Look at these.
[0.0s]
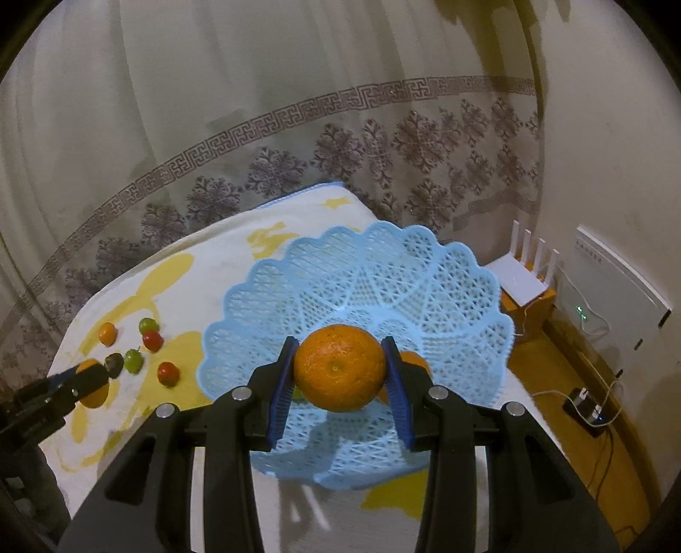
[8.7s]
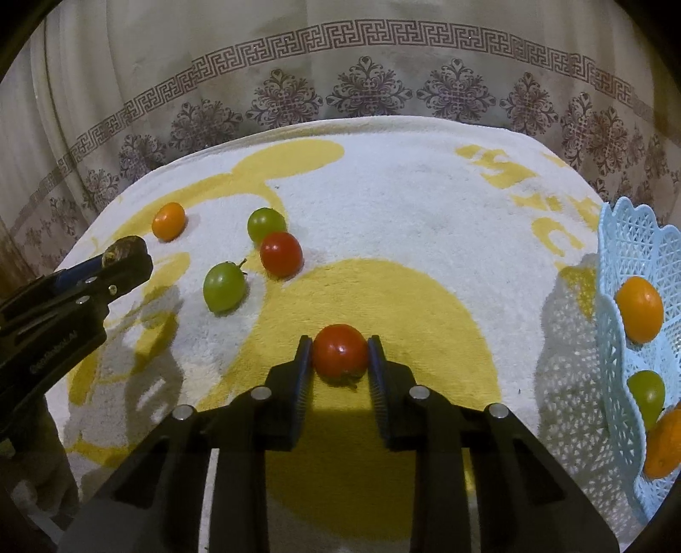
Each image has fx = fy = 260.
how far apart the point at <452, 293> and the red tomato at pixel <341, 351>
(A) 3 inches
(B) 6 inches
(A)
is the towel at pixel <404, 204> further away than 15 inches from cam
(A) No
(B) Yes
(A)
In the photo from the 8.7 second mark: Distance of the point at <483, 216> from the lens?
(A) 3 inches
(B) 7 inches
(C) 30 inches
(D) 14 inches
(B)
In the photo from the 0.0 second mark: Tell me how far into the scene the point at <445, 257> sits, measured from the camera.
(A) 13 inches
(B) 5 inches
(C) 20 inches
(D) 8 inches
(D)
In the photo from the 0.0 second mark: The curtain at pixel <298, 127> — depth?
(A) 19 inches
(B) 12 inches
(A)
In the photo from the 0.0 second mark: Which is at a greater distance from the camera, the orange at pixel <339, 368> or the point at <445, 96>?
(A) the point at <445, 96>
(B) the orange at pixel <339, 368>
(A)
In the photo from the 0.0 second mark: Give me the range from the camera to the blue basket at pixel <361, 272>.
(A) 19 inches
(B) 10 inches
(B)
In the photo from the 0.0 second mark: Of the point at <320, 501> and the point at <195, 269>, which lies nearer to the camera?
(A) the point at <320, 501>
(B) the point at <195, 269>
(A)
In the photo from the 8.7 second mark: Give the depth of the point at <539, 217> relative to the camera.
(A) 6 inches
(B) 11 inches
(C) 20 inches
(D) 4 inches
(A)
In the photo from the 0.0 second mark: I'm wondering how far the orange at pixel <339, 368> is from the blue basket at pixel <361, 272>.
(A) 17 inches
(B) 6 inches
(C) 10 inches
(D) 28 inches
(B)
